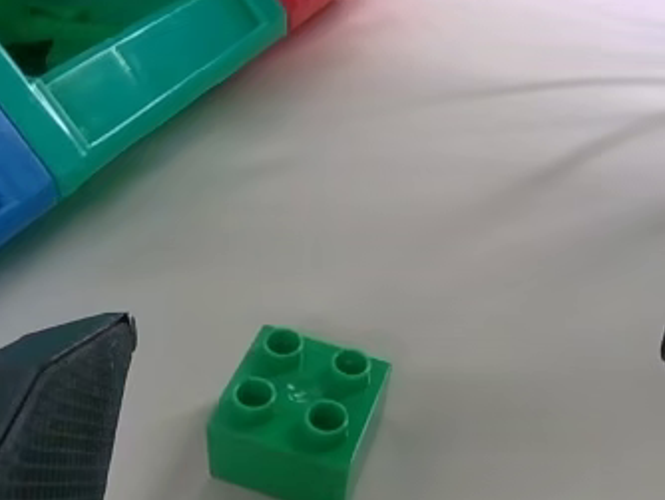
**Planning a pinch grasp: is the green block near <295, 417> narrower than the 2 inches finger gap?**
yes

